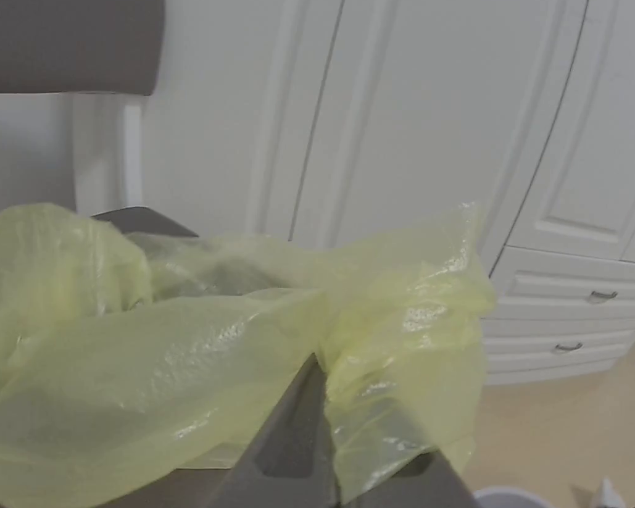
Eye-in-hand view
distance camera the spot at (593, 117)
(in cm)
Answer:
~41.8 cm
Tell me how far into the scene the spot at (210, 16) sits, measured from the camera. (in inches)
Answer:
~13.7 in
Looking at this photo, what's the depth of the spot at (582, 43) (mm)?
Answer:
~348 mm
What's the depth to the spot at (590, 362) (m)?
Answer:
~0.826 m
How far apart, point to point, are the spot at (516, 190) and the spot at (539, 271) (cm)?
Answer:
~21.5 cm
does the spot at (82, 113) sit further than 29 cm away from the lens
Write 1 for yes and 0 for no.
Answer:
1
